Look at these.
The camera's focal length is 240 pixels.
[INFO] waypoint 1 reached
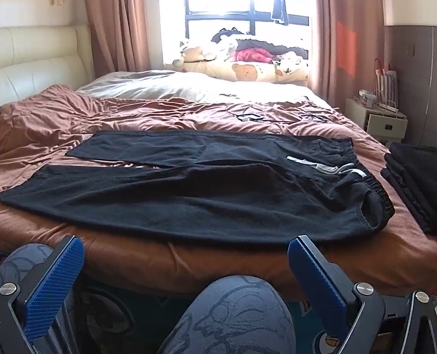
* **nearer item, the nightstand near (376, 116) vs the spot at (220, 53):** The nightstand near (376, 116)
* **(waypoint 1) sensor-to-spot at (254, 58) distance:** 185 centimetres
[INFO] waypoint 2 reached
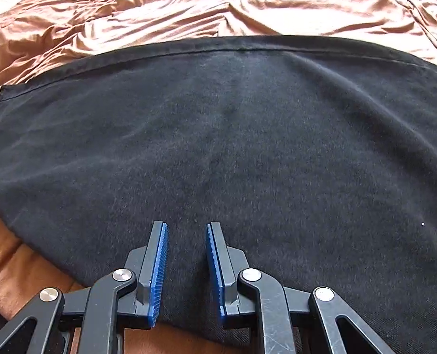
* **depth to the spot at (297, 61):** 22 centimetres
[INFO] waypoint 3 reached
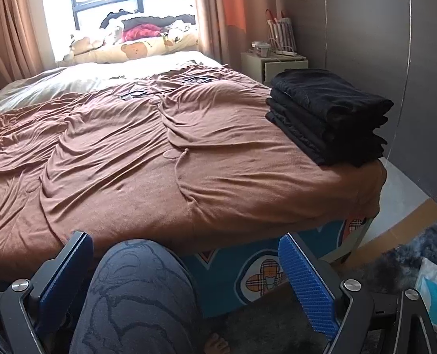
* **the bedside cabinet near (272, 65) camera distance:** 134 centimetres
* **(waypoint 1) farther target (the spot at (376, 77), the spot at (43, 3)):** The spot at (376, 77)
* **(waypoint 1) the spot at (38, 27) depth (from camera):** 110 centimetres
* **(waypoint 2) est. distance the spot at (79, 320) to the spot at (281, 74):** 23 centimetres
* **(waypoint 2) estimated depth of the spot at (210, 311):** 11 centimetres
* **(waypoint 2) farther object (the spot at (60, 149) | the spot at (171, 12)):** The spot at (171, 12)
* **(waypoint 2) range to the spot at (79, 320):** 6 centimetres
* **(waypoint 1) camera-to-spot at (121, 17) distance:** 152 centimetres
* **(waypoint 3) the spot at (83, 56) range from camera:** 126 centimetres
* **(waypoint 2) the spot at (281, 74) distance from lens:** 22 centimetres
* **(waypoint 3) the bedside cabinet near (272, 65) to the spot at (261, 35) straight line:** 36 centimetres
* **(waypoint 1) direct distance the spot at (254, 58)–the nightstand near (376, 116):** 105 centimetres
